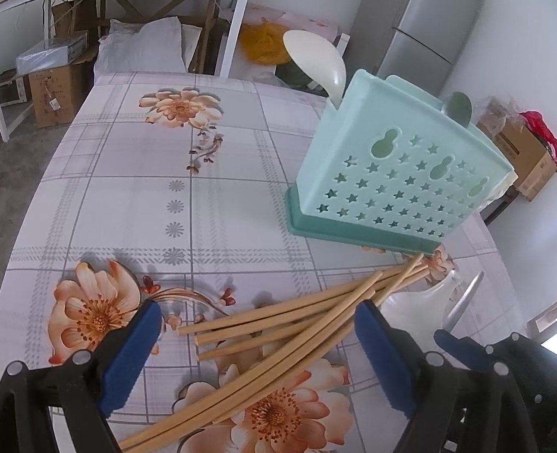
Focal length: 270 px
The worktop at x=125, y=203 and the white ladle at x=317, y=60 sit about 18 cm from each other.
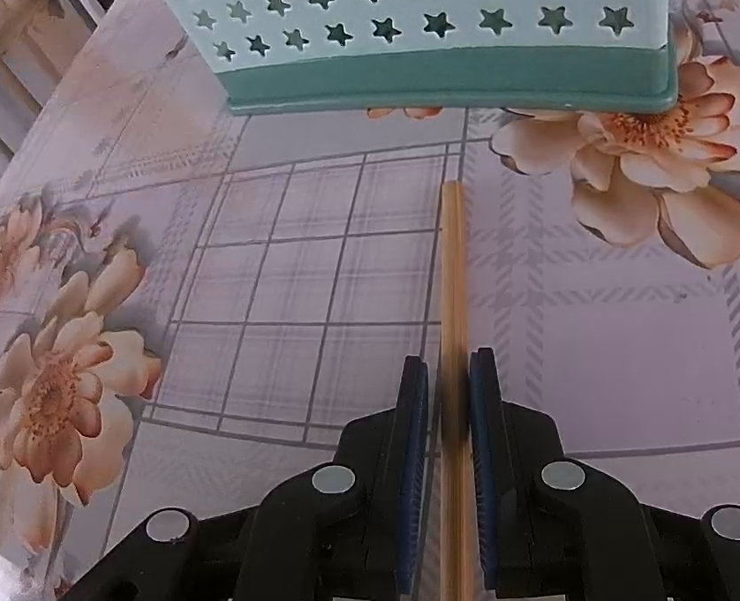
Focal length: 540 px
The point at x=126, y=325 and the point at x=674, y=186 sit about 19 cm from each other.
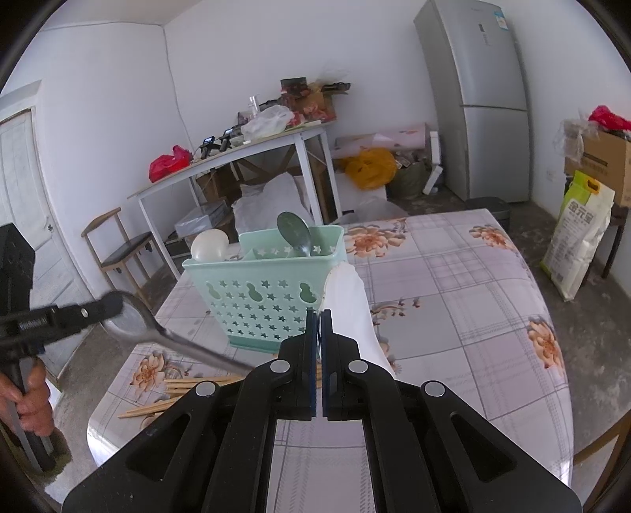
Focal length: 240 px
The green spoon at x=294, y=233 and the counter at x=454, y=316 sit about 22 cm from each other.
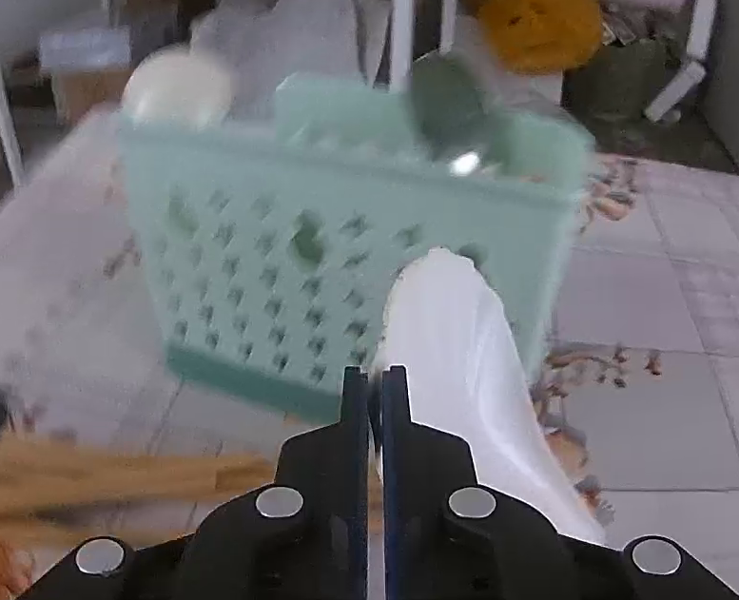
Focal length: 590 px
The point at x=155, y=426 and the point at x=378, y=138 sit about 17 cm from each other.
